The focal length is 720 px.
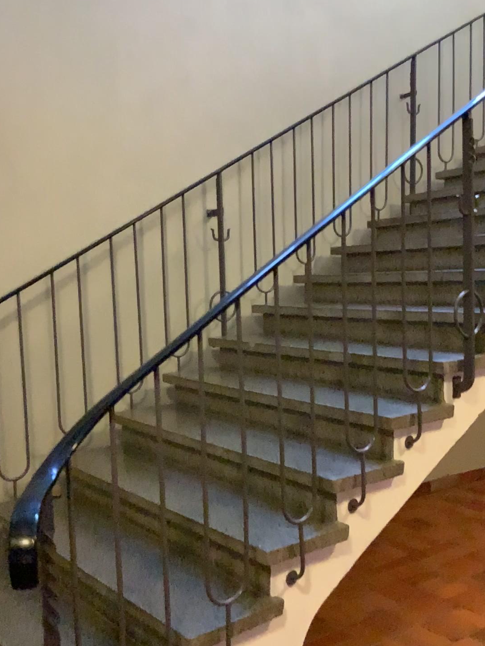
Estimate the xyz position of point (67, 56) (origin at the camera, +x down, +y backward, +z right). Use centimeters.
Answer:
(-131, -360, -86)

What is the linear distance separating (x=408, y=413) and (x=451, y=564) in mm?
1782

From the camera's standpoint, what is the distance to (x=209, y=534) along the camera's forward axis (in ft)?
7.81

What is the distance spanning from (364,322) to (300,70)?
2082 millimetres

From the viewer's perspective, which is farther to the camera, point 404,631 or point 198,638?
point 404,631

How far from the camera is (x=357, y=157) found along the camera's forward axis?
15.5 ft

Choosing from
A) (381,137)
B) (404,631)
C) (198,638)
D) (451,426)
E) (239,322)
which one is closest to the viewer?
(198,638)

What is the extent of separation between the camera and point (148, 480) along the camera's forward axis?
298 centimetres

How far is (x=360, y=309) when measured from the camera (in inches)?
126

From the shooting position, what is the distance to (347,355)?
2978 millimetres

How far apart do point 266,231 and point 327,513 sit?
2304mm

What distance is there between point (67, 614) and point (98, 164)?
2.55 meters

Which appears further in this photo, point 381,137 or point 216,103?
point 381,137

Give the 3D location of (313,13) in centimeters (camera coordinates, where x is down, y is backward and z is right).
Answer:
(-192, -453, 44)

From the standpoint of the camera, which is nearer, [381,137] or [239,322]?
[239,322]

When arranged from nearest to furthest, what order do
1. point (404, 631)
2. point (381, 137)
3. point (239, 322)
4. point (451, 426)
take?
1. point (451, 426)
2. point (404, 631)
3. point (239, 322)
4. point (381, 137)

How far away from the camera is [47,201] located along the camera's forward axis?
11.7 feet

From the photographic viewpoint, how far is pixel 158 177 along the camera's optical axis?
12.9ft

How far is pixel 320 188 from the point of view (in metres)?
4.59

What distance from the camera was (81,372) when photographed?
372cm

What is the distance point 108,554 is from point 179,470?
0.55 metres

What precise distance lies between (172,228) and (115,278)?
445mm

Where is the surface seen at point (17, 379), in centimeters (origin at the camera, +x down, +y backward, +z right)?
(28, -352, -110)
